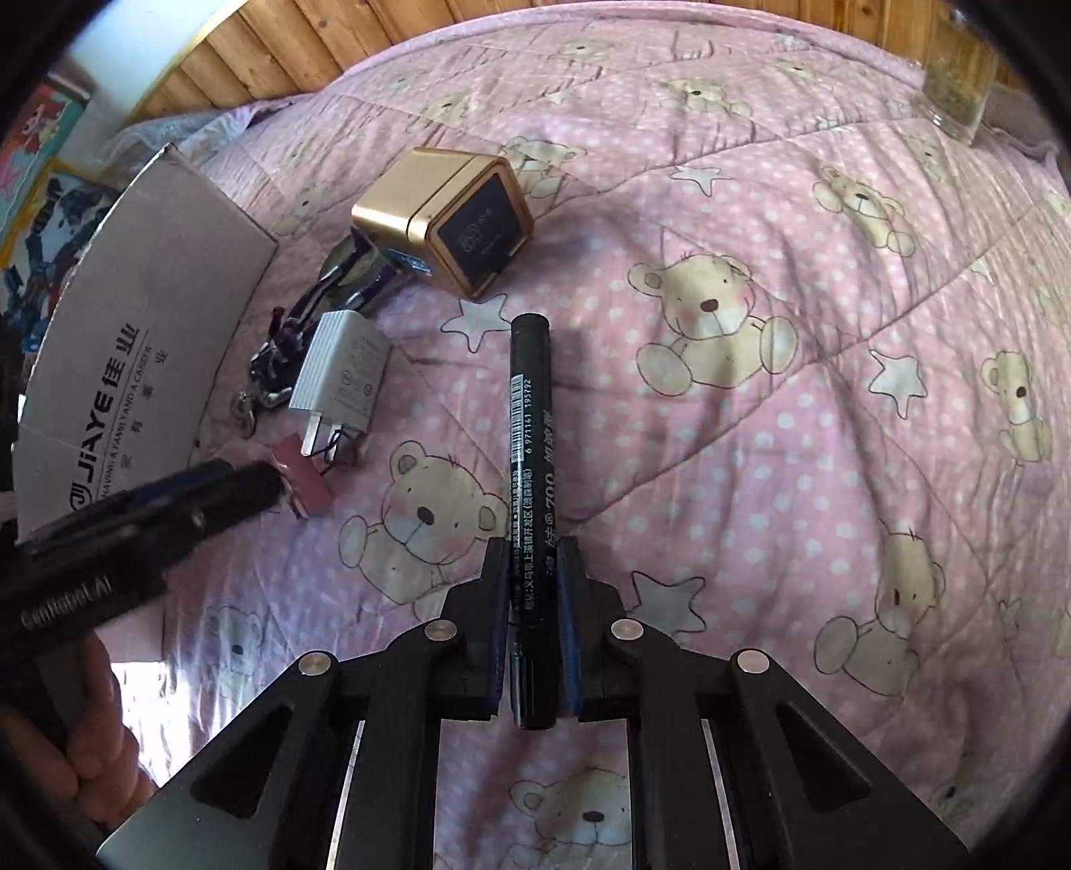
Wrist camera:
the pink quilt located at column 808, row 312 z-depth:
12 cm
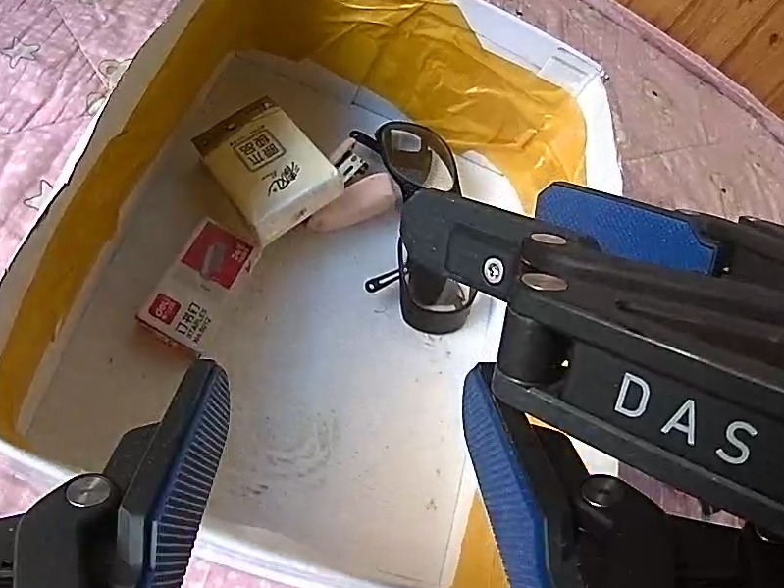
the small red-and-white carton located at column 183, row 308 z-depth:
29 cm
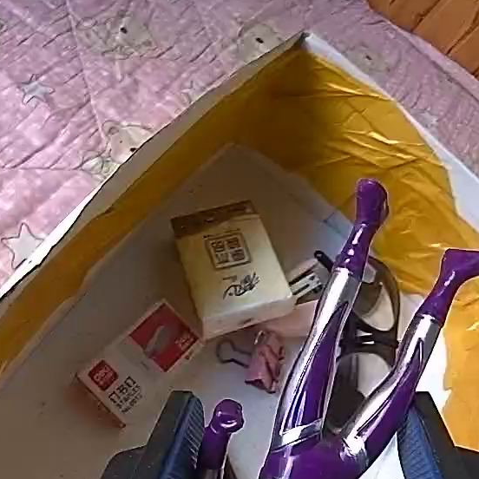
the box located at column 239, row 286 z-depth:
29 cm
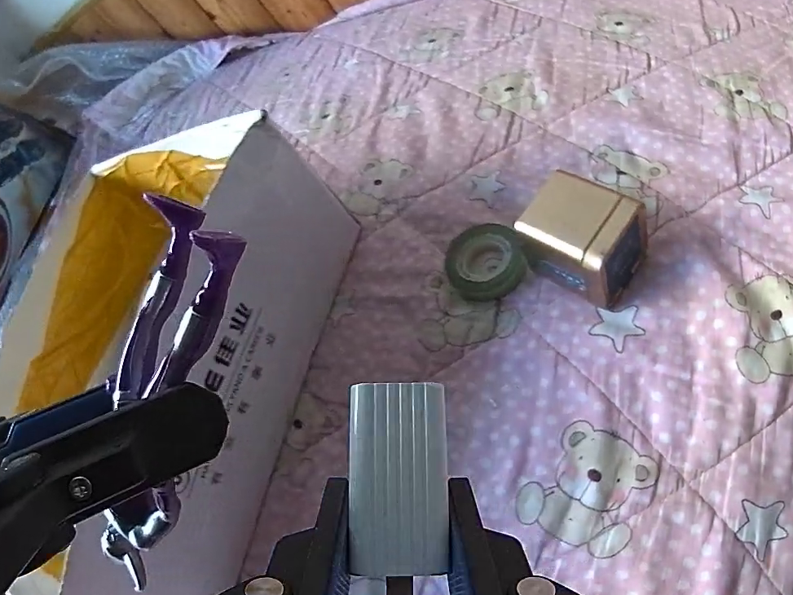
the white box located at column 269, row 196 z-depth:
26 cm
